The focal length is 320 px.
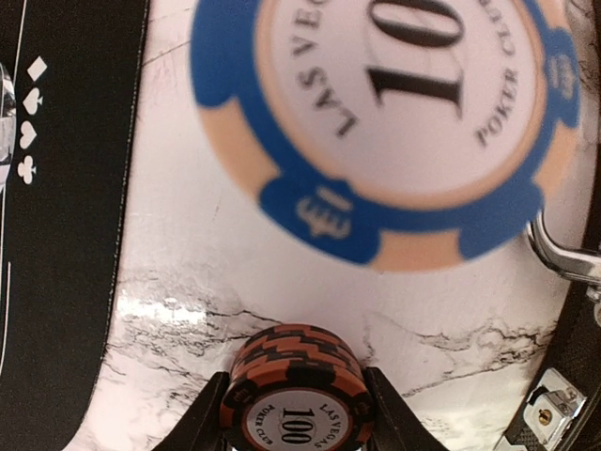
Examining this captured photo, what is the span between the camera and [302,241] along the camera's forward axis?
85 mm

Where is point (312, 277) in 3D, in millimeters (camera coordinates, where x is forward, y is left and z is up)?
(87, -5, -15)

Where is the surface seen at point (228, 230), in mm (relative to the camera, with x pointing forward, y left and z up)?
(85, 17, -2)

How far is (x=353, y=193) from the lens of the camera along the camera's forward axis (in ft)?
0.272

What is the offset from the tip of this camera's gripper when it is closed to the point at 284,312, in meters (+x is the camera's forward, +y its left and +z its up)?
(-0.004, 0.004, 0.027)

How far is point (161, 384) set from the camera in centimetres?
9.5

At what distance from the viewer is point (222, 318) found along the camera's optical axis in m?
0.090

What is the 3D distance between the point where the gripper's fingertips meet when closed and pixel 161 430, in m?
0.059

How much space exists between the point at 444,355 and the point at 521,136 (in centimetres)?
7.4

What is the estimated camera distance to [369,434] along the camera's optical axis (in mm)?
74

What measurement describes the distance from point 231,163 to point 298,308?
44mm

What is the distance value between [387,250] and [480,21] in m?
0.076

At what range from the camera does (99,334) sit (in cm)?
8.9

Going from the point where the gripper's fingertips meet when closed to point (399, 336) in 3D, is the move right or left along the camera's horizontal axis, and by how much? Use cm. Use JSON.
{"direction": "right", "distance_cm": 3.2}

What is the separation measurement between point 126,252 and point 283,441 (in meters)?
0.068

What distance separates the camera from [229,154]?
0.081m

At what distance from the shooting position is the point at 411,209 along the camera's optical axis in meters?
0.084

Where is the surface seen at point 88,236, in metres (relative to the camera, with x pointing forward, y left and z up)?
(0.082, 0.060, -0.004)

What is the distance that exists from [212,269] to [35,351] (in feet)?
0.284

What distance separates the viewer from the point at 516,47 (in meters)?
0.074

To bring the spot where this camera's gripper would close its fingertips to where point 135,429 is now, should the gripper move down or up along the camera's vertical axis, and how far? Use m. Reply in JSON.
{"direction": "down", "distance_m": 0.030}
